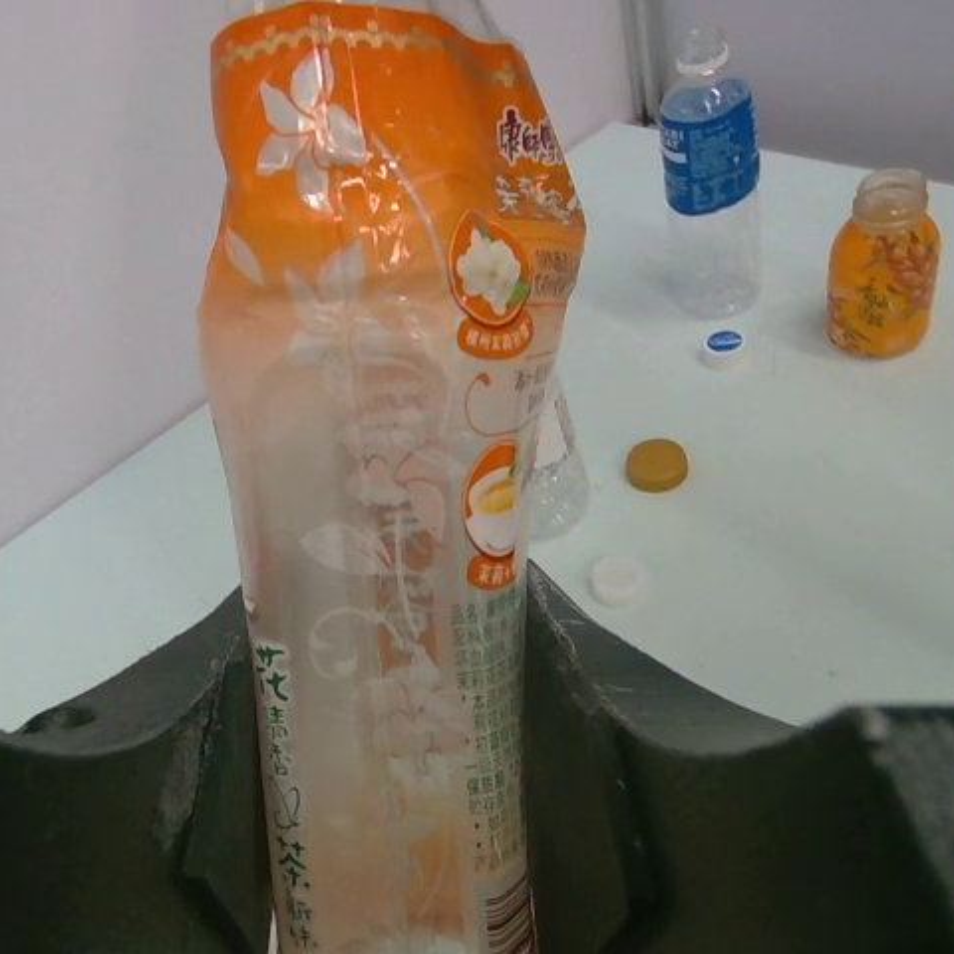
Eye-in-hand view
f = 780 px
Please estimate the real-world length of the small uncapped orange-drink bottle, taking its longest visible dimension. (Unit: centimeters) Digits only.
11.8

